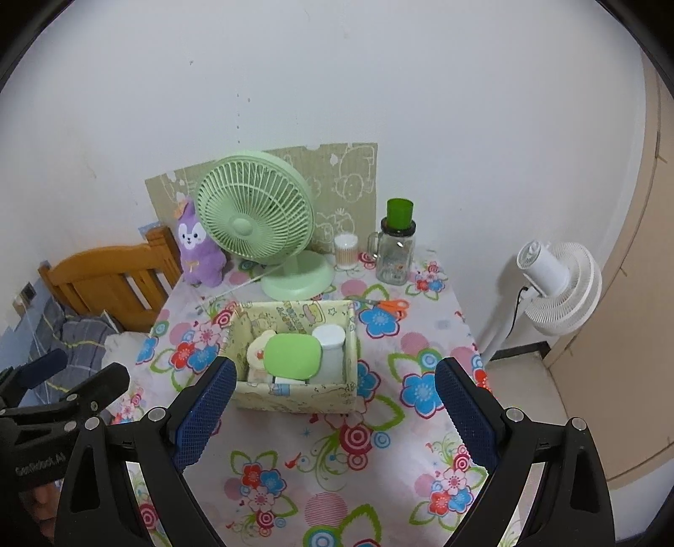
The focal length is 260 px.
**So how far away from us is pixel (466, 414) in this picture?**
It's about 0.077 m away.

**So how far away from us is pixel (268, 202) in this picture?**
It's about 0.352 m away.

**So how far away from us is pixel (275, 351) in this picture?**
It's about 0.393 m away.

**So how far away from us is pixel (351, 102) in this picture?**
It's about 0.433 m away.

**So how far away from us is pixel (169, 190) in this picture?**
It's about 0.541 m away.

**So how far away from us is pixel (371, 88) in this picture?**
It's about 0.411 m away.

